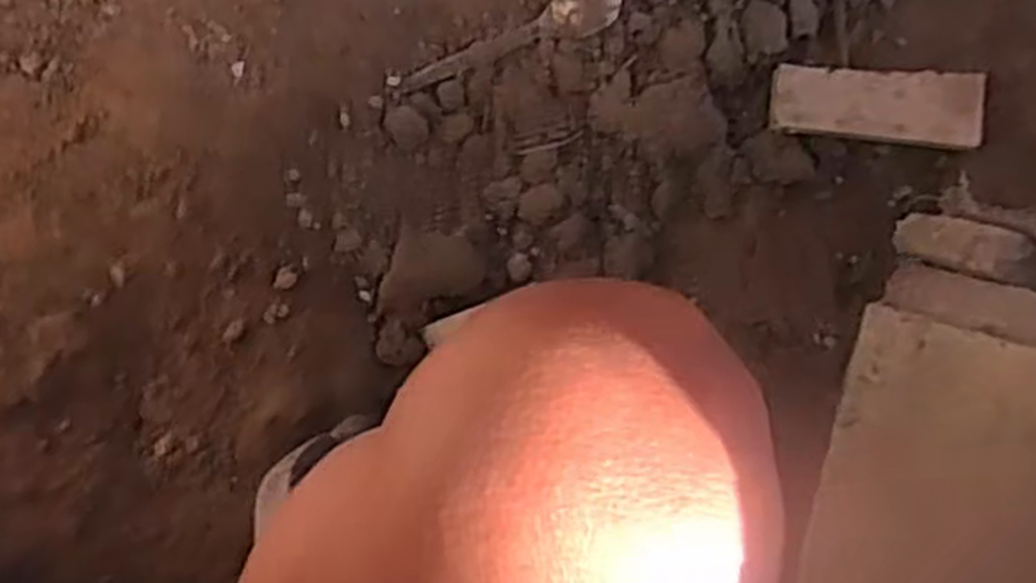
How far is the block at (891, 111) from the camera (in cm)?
59.9
